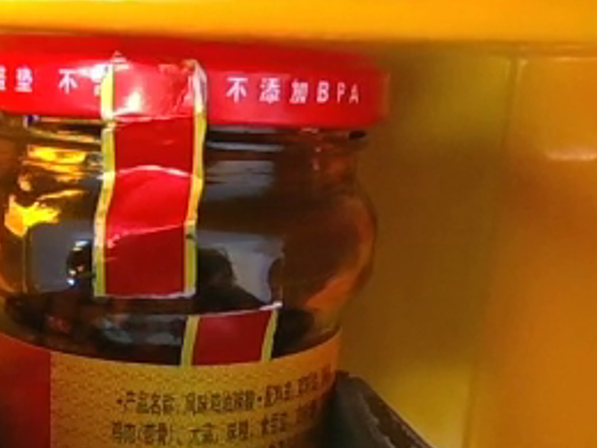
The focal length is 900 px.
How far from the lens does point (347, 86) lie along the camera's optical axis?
0.11 meters

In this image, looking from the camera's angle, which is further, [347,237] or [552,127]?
[552,127]

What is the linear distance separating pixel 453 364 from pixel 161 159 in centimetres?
9.8

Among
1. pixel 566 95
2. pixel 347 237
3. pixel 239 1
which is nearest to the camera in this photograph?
pixel 239 1

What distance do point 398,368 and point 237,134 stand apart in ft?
0.29

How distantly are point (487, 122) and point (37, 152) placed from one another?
0.10 metres

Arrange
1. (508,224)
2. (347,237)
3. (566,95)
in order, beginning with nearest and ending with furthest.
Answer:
1. (347,237)
2. (566,95)
3. (508,224)

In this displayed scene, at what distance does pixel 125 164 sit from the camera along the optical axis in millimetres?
104

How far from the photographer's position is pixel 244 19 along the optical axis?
98mm

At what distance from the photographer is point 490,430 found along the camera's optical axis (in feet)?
0.57

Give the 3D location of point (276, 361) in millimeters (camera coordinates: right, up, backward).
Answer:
(-3, -18, -118)

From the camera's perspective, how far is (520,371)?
0.16 metres

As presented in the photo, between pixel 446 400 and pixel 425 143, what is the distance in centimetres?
5.2

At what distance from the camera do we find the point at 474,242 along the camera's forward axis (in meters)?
0.18

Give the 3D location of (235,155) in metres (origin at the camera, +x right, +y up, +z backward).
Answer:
(-0.008, 0.008, -0.109)

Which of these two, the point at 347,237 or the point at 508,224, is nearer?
the point at 347,237

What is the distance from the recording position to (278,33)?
0.10 metres

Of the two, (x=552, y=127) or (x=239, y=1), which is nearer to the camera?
(x=239, y=1)

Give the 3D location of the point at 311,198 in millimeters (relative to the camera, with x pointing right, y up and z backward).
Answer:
(1, 3, -116)

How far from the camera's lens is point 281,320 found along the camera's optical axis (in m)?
0.12

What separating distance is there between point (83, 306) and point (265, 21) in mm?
41

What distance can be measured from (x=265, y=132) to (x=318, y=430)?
0.153 feet

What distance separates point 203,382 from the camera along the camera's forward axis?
0.370ft
